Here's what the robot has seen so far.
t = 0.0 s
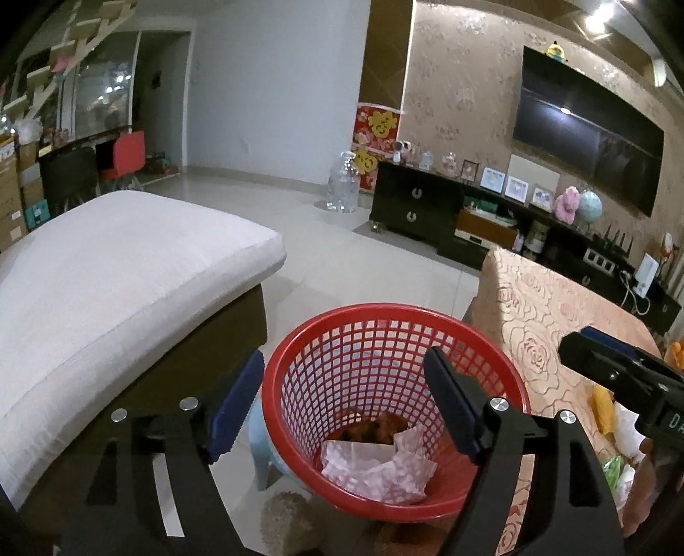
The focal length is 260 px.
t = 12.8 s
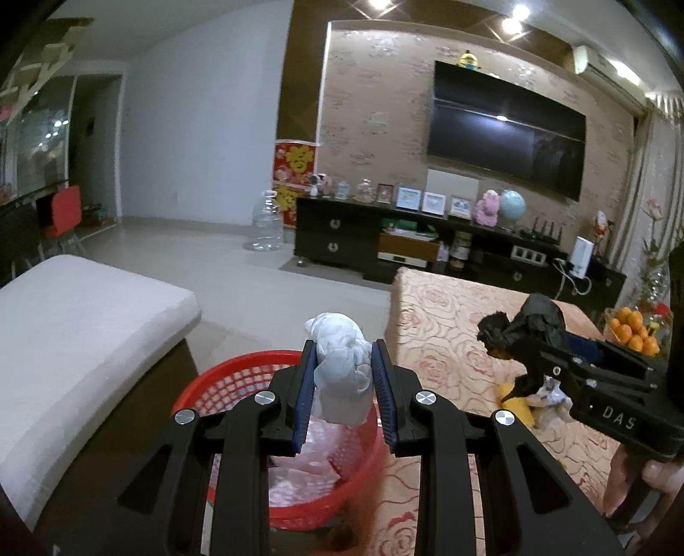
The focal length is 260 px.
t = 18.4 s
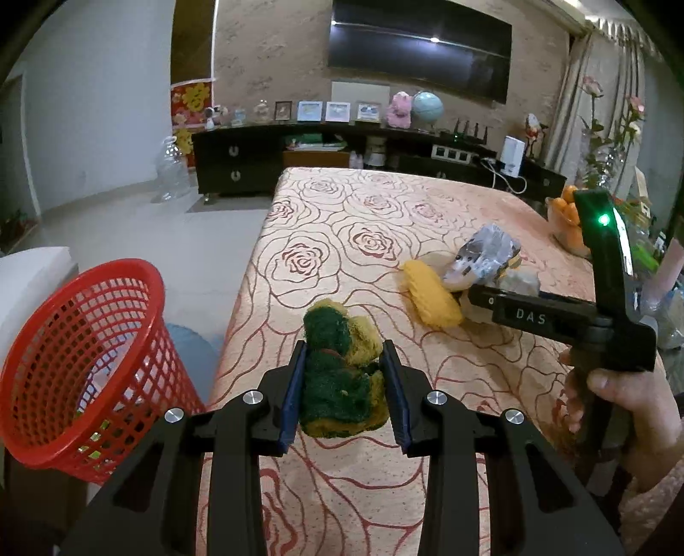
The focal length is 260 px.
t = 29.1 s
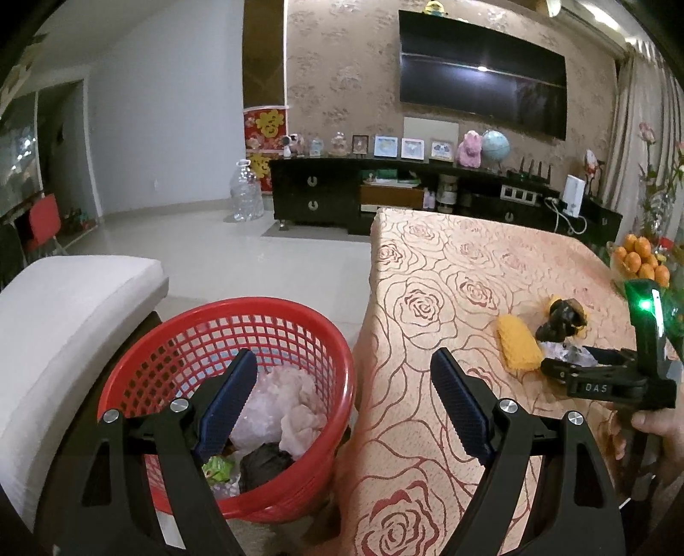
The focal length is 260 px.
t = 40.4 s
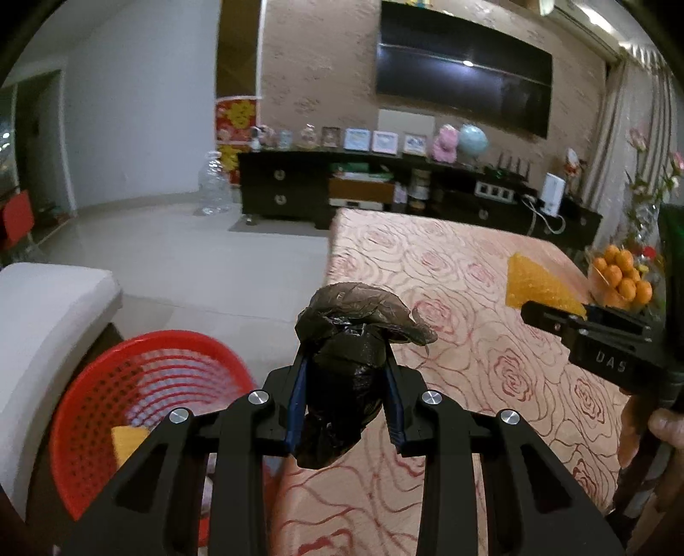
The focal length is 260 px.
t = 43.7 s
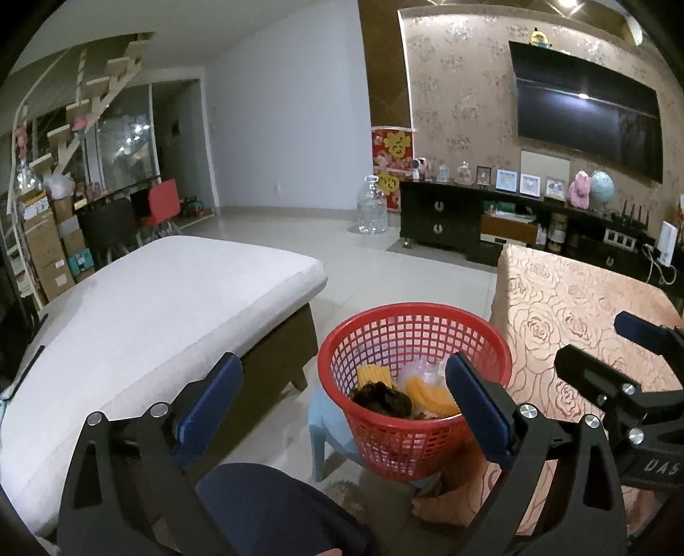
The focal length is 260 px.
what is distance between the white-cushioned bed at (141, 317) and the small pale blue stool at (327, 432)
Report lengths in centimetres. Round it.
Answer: 41
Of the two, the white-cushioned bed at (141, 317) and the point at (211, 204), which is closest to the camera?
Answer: white-cushioned bed at (141, 317)
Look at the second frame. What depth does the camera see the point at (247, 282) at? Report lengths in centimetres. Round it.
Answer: 143
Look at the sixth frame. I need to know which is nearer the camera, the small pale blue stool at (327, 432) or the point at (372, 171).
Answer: small pale blue stool at (327, 432)
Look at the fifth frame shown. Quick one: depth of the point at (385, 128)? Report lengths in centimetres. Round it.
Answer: 146
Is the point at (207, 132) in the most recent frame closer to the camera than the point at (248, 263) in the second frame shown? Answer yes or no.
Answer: no
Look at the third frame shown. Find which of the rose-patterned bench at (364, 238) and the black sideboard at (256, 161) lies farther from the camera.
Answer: black sideboard
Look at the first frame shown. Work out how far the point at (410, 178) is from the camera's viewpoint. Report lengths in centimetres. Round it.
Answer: 132
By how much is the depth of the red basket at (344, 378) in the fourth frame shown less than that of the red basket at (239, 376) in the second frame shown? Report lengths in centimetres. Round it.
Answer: 13
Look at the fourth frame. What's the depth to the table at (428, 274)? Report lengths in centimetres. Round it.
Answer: 40
